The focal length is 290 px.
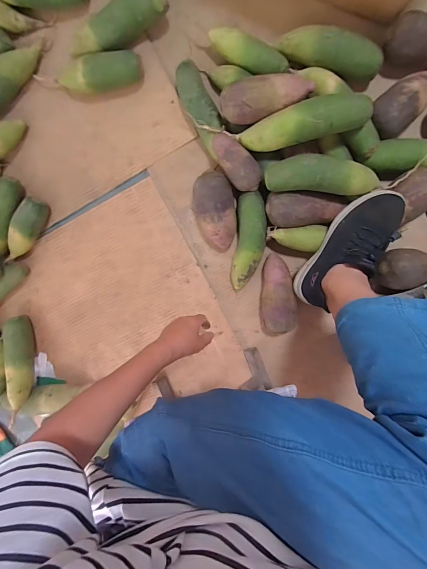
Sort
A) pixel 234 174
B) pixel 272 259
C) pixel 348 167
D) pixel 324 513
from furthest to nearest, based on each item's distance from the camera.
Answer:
pixel 272 259 → pixel 234 174 → pixel 348 167 → pixel 324 513

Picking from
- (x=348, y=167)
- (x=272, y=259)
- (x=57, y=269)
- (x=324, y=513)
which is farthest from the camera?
(x=57, y=269)

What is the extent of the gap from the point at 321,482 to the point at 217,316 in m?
0.438

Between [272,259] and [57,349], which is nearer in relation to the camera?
[272,259]

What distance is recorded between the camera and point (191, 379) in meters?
0.687

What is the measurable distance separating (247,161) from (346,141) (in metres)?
0.189

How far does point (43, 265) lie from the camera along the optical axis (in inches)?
26.01

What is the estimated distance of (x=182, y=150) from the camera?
0.604 metres

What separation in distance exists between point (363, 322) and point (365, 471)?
0.171 metres

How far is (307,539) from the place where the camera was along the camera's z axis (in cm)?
22.8

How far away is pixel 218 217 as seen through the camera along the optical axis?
555 mm

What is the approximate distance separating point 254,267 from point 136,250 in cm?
26.7

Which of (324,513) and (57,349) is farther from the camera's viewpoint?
(57,349)

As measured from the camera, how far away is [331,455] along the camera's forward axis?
0.249 meters

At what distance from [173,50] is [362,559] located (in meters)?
0.771

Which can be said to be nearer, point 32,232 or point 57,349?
point 32,232

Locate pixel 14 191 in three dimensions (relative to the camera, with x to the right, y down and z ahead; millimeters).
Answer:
(-419, -196, 607)

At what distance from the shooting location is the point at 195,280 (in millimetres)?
649

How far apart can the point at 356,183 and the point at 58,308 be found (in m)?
0.675

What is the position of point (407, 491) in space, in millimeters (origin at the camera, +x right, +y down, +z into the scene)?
(141, 151, 210)

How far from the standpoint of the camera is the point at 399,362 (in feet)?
0.953

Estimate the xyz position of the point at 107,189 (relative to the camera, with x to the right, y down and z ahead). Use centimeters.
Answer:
(-23.2, -20.7, 62.9)

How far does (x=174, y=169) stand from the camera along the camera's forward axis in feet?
1.981
